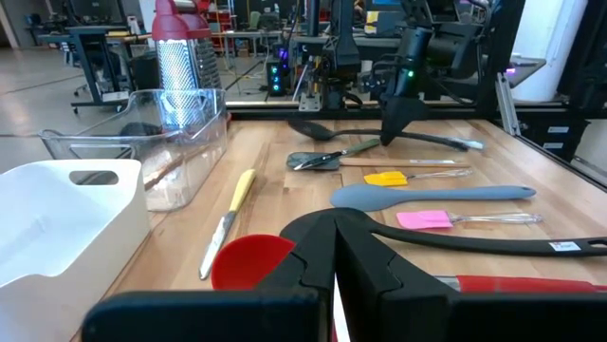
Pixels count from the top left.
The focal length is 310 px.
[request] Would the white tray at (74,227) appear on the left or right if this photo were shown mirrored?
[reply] right
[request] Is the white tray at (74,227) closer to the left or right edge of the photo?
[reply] left
